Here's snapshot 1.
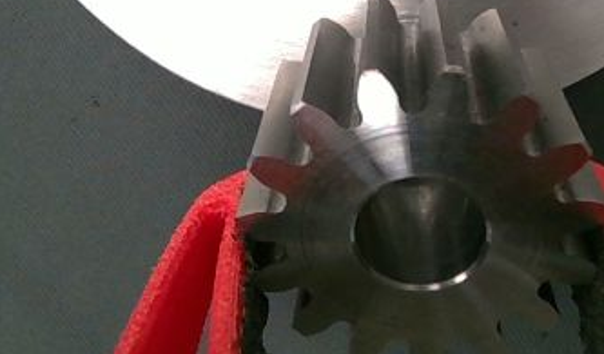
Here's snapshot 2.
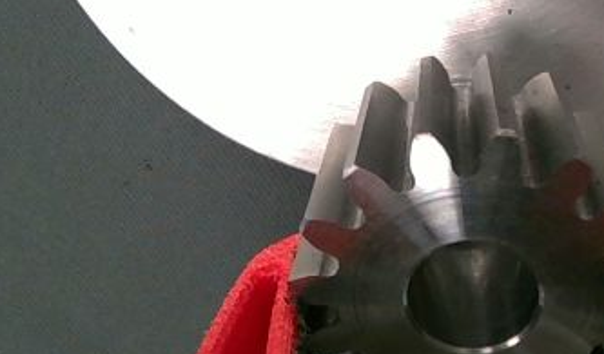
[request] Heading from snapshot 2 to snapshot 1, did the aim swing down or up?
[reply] down
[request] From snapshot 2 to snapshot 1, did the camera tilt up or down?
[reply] down
